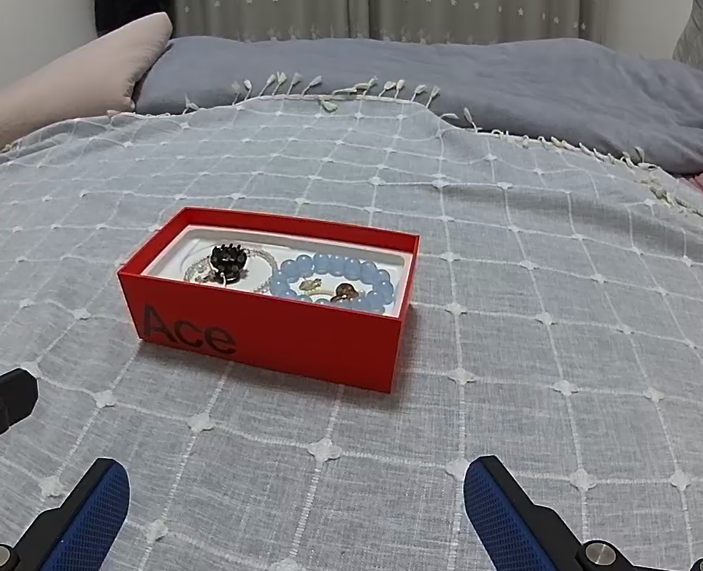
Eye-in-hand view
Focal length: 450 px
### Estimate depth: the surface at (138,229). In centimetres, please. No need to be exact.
42 cm

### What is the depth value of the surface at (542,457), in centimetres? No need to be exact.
22 cm

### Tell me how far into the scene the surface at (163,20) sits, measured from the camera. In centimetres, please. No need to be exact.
97 cm

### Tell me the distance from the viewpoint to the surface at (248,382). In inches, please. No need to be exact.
10 in

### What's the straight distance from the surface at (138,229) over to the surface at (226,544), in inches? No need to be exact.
13 in

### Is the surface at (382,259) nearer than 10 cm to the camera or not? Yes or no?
no

